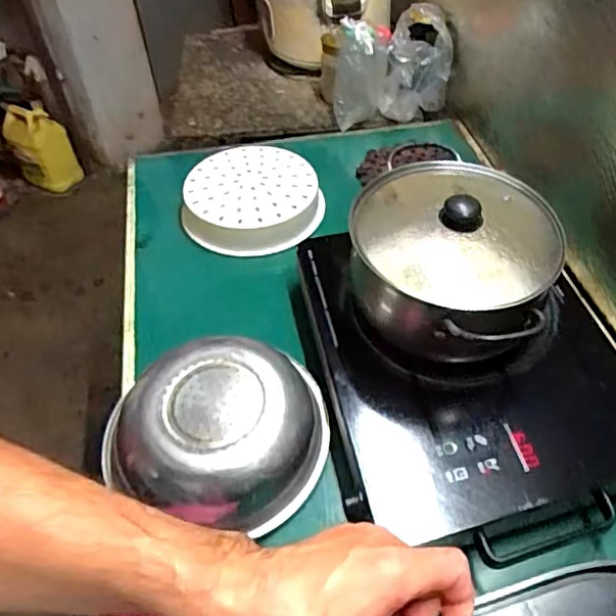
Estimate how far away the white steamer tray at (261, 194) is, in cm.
89.5
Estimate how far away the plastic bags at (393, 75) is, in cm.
110.1
